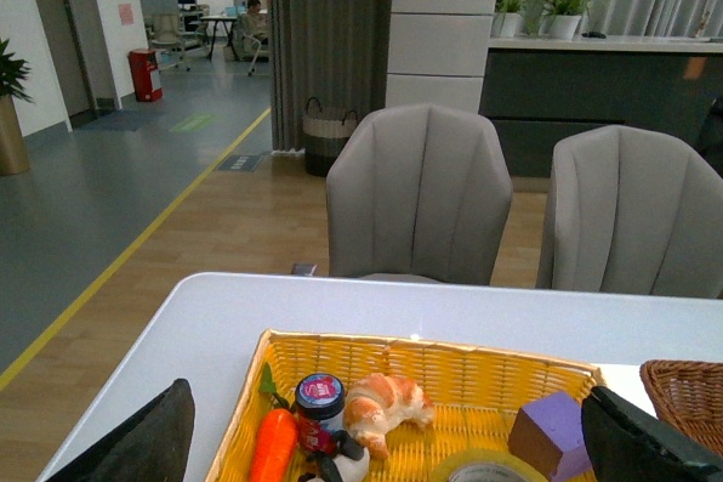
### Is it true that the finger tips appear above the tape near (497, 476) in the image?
yes

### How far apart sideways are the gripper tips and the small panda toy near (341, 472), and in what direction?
0.2 inches to the left

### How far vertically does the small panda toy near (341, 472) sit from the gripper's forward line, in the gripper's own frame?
11.4 inches down

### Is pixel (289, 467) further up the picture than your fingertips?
no

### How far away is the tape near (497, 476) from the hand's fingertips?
~15.3 inches

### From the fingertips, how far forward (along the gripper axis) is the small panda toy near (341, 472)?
~8.9 inches

